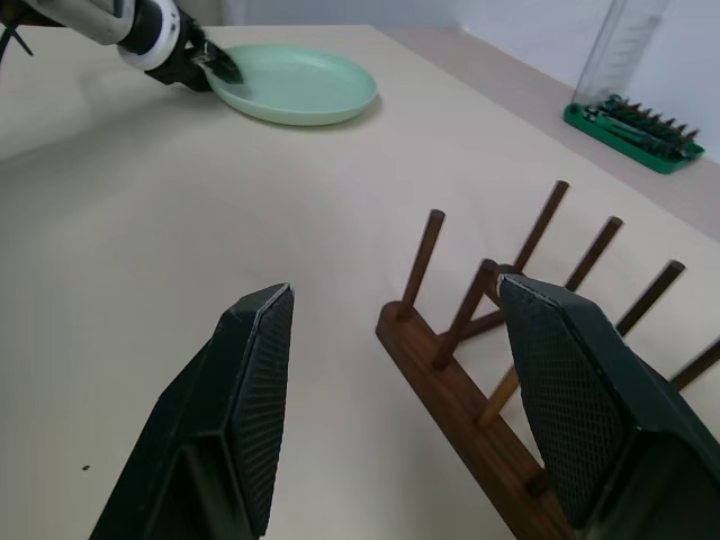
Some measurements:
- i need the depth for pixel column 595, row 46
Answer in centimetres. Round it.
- Looks like 58 cm.
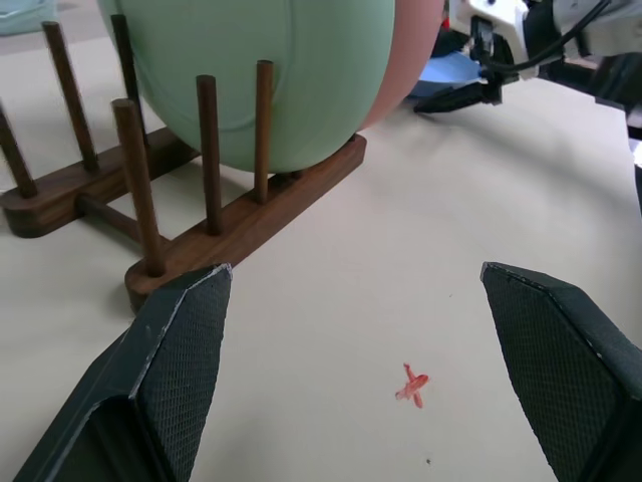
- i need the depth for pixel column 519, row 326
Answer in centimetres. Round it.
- Looks like 9 cm.
